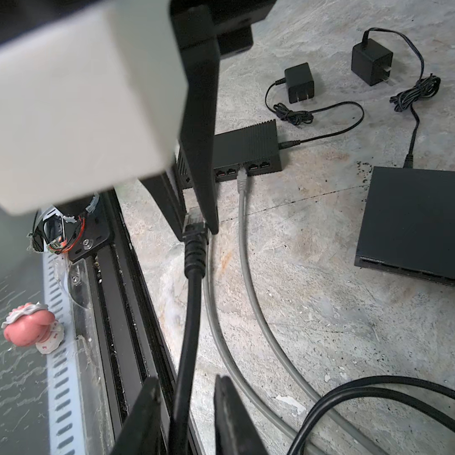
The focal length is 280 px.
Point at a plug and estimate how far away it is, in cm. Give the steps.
Pixel: (371, 56)
Opposite edges: (354, 46), (389, 76)
Span in the image = √((389 - 354)² + (76 - 46)²) = 46 px
True span ≈ 6.2 cm
Distance = focal length × true span / span in the image = 280 × 6.2 / 46 = 37.7 cm
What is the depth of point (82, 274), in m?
0.39
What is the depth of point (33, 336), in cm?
31.0
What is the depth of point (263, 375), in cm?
25.1
